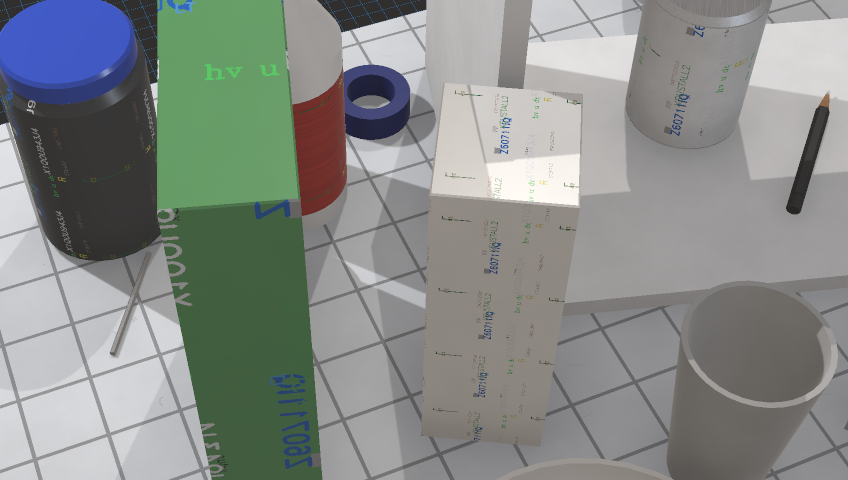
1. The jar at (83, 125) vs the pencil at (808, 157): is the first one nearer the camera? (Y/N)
Y
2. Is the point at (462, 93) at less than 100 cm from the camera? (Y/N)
Y
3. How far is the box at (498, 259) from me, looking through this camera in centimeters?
around 60.8 cm
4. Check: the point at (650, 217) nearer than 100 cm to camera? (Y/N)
Y
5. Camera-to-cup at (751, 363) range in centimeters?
around 69.6 cm
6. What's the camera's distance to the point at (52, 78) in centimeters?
around 69.6 cm
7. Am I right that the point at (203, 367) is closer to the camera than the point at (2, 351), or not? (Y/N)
Y
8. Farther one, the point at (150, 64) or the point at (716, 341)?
the point at (150, 64)
